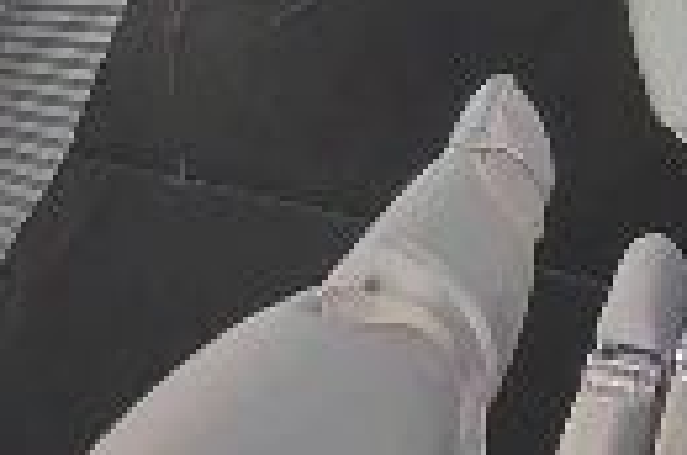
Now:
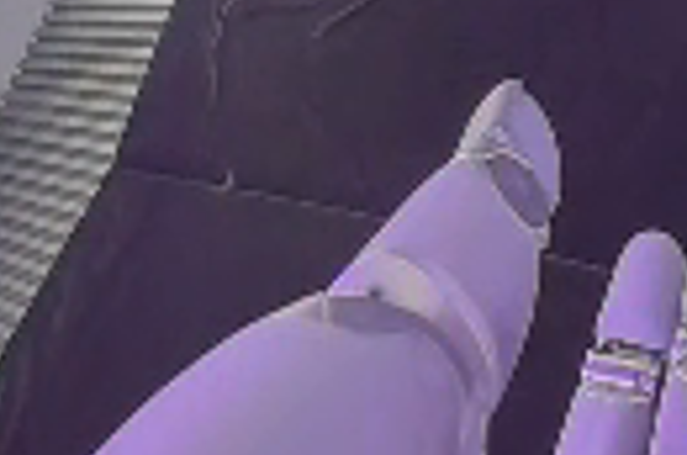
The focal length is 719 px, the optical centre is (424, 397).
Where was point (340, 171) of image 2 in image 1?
[294, 167]
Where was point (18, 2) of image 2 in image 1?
out of view
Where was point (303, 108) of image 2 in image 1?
[258, 101]
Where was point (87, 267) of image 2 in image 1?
[40, 255]
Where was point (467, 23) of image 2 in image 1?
[423, 21]
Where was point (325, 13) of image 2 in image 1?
[282, 6]
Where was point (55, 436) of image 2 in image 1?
[8, 425]
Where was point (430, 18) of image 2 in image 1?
[386, 15]
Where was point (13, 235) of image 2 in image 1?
out of view
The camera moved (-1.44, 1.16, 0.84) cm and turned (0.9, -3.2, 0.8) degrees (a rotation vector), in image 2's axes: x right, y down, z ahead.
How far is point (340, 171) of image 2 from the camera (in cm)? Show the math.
Match in image 1: (294, 167)
Lens distortion: too large to triangulate
Depth by eye ≈ 97.0 cm
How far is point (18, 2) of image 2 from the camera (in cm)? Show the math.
Match in image 1: out of view, so can't triangulate
Depth by eye ≈ 159.7 cm
